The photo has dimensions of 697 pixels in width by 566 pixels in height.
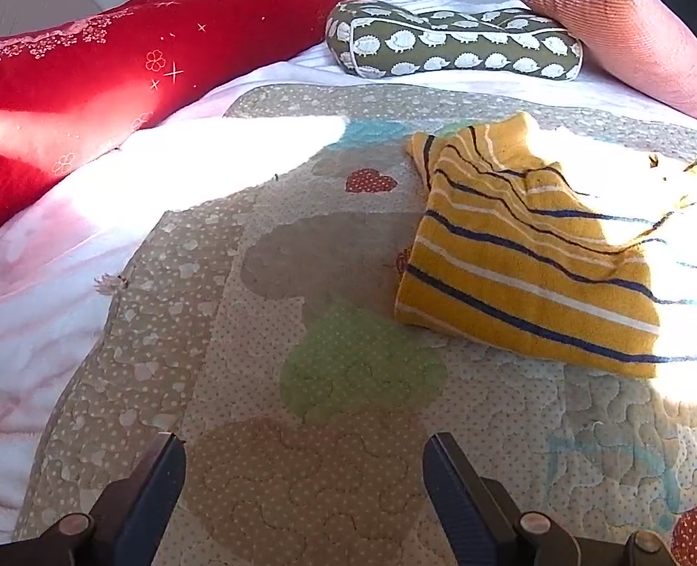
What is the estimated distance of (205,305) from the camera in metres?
0.289

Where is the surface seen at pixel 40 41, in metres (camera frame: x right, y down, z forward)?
(-0.401, -0.352, 0.384)

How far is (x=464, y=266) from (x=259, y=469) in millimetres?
161

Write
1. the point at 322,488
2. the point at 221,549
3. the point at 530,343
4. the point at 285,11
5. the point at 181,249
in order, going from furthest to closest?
the point at 285,11
the point at 181,249
the point at 530,343
the point at 322,488
the point at 221,549

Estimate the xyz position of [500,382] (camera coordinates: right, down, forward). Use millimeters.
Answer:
(91, 56, 231)

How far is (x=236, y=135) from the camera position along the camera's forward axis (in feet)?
1.507

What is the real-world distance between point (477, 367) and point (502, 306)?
0.040 meters

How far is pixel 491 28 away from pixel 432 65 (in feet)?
0.431

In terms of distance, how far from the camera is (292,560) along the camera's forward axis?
0.160 metres

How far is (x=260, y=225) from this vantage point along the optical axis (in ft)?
1.132

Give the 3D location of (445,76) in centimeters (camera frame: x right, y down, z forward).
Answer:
(15.0, -31.0, 56.1)

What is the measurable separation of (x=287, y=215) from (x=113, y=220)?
200 millimetres

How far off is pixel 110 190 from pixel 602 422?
536mm

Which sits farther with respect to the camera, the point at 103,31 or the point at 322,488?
the point at 103,31

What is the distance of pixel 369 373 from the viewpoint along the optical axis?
0.795ft

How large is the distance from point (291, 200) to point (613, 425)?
12.05 inches

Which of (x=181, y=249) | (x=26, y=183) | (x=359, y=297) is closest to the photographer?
(x=359, y=297)

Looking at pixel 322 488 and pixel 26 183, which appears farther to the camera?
pixel 26 183

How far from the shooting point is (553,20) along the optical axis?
543mm

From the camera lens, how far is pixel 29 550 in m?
0.052

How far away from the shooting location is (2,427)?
0.214 metres

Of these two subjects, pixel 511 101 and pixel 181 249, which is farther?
pixel 511 101

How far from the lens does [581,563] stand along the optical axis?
6.1 cm
